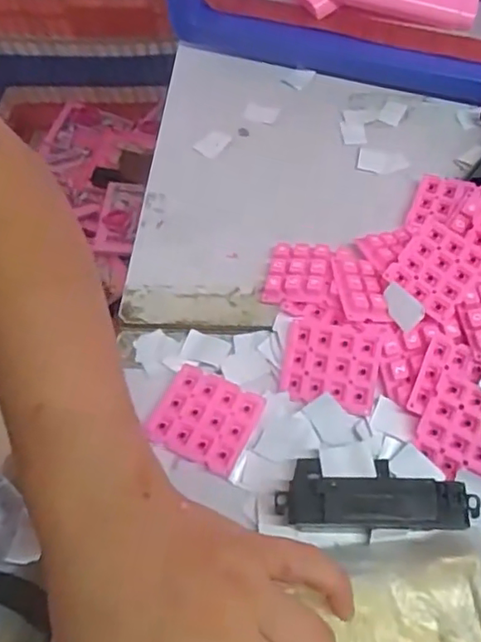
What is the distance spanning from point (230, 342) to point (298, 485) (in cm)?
10.7

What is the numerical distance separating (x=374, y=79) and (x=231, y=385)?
1.028 feet

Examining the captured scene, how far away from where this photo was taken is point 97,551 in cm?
26.6

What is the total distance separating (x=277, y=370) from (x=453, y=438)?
0.383ft

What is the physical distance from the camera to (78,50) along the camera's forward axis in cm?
121.9

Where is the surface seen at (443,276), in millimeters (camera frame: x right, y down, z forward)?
(135, -29, 366)

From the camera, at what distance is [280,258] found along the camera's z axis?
40.3 cm

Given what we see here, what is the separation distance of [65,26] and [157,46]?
19.1cm

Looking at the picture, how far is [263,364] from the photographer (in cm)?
38.6

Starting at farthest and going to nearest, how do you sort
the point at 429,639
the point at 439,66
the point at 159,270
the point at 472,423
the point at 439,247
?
the point at 439,66 → the point at 159,270 → the point at 439,247 → the point at 472,423 → the point at 429,639

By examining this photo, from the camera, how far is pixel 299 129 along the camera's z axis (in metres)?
0.476

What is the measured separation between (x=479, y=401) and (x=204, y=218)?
0.240 metres

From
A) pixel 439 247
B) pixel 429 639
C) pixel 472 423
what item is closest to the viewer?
pixel 429 639

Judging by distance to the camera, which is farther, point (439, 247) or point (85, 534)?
point (439, 247)

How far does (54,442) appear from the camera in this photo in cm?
28.1

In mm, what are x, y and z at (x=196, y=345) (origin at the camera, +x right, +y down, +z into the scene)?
(-28, 15, 397)

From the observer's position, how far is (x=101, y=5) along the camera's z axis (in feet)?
3.643

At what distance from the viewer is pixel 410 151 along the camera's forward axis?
0.455m

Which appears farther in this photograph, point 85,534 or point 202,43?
point 202,43

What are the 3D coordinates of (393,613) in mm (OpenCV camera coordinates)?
(77, 142, 297)

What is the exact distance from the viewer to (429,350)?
35.5 cm

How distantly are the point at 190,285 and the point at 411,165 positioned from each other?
205mm

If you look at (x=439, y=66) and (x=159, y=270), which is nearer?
(x=159, y=270)
